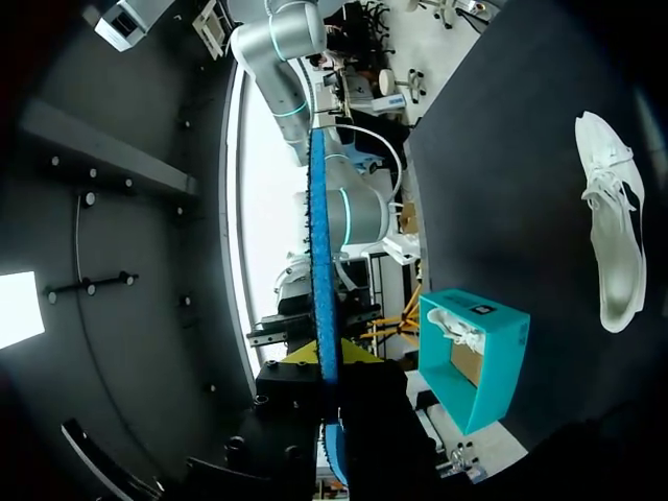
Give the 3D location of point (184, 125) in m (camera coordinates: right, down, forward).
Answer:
(-2.443, -2.153, 2.558)

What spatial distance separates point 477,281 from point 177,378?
3.258 meters

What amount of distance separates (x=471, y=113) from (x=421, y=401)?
3009 mm

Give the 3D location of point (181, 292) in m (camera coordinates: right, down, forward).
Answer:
(-2.137, 0.523, 2.567)

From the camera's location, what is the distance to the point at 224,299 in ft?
9.501

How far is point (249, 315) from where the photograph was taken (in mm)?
3273

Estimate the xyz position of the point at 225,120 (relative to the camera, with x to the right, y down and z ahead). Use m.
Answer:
(-1.590, -2.031, 2.573)

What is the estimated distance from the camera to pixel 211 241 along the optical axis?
2.846 metres

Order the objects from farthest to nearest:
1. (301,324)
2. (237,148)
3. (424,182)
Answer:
(237,148) → (424,182) → (301,324)

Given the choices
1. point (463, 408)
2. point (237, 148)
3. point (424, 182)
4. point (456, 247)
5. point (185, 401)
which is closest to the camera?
point (463, 408)

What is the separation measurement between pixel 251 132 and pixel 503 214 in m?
3.878

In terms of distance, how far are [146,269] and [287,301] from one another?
2720mm

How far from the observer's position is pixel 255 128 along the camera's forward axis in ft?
10.397

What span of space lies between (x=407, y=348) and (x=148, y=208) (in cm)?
408.2

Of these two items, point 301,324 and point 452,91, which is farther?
point 452,91

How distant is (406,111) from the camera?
2.299 meters

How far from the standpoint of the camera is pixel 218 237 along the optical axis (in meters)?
2.856

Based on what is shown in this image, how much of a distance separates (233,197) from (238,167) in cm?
62.2

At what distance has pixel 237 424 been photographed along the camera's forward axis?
2.787 meters

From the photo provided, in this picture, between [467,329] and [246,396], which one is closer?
[467,329]

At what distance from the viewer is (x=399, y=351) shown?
3.153 meters

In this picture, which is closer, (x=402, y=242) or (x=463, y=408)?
(x=463, y=408)

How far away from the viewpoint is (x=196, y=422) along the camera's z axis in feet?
6.641
